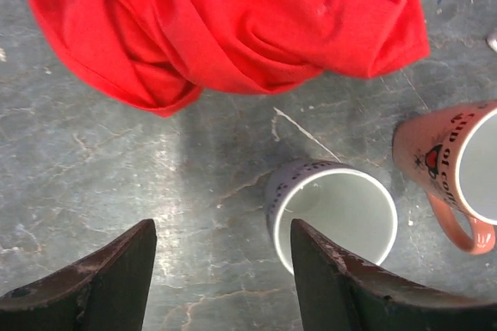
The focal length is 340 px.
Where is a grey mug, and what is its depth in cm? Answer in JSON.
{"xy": [333, 215], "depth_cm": 24.4}
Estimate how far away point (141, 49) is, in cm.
22.6
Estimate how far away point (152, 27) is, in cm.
21.4
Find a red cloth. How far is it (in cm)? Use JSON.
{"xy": [230, 26], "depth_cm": 20.0}
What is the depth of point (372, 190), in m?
0.18
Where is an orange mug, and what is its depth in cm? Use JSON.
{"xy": [453, 162], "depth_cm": 17.8}
